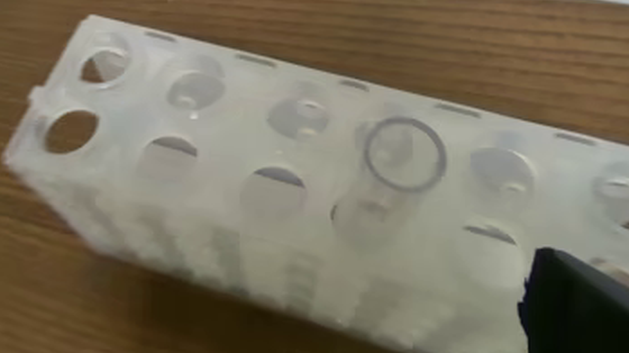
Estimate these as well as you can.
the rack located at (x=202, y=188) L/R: left
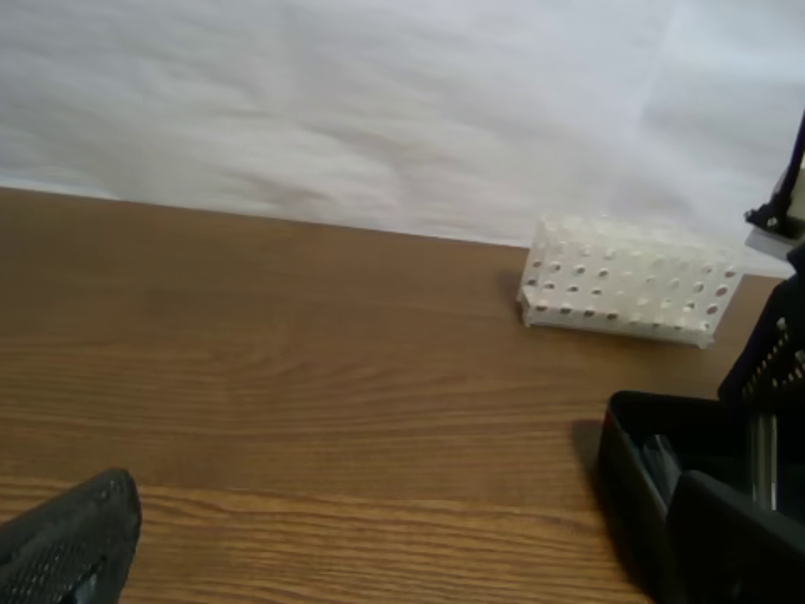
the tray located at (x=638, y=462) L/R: right
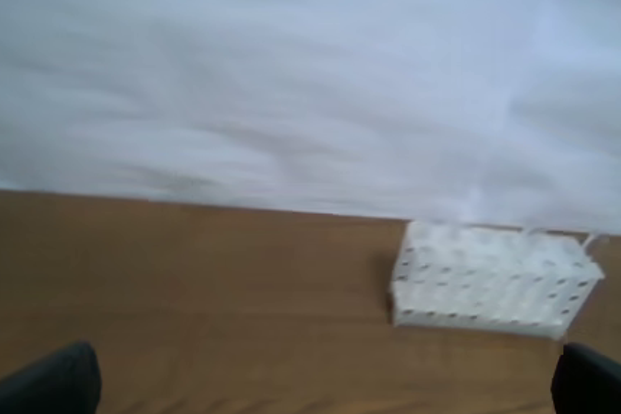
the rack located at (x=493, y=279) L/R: right
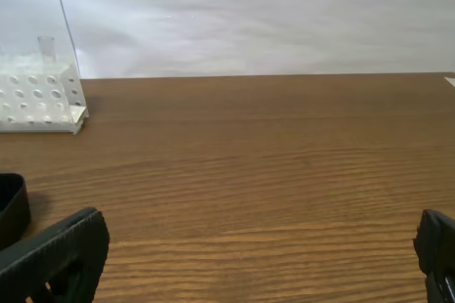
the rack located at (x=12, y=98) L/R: left
